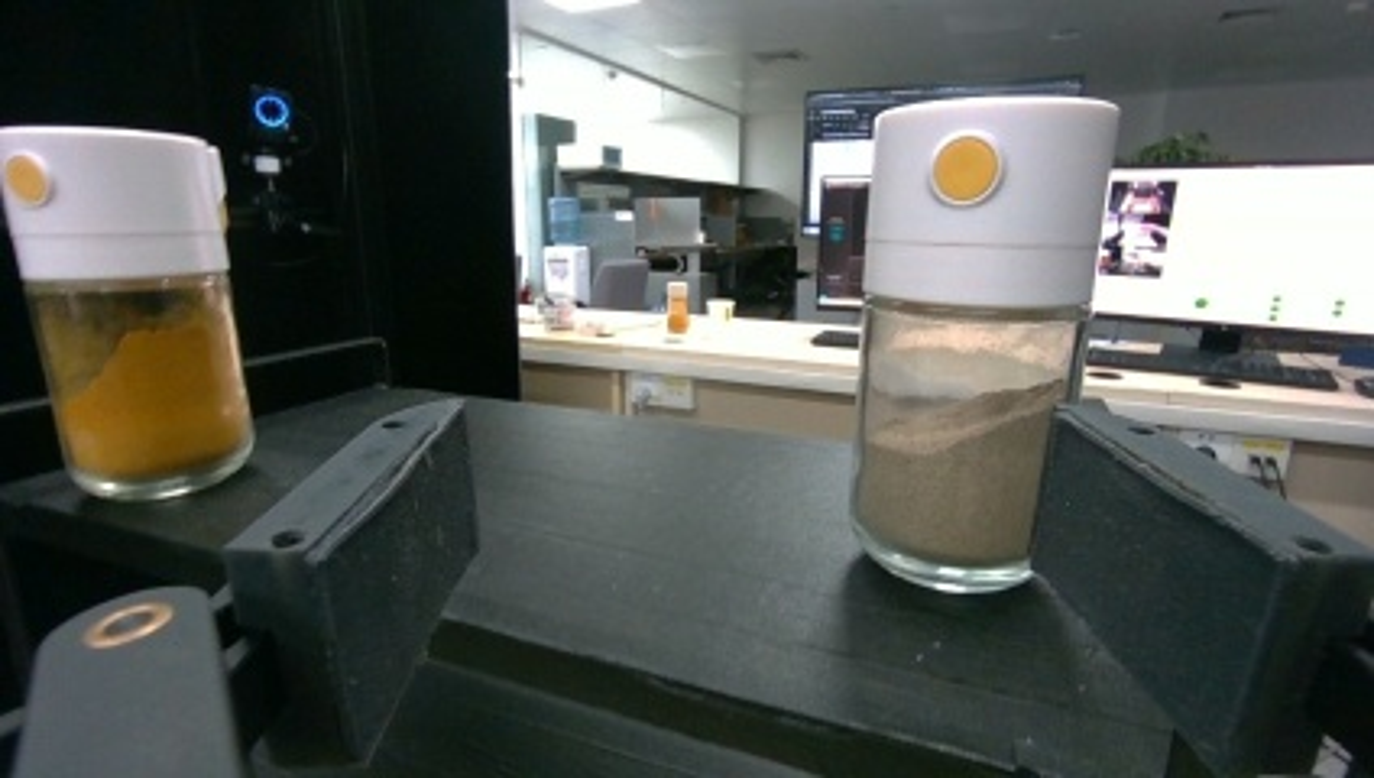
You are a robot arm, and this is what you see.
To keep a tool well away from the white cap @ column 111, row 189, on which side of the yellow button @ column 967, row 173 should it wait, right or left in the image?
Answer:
right
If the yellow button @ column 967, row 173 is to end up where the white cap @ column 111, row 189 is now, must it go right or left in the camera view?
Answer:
left
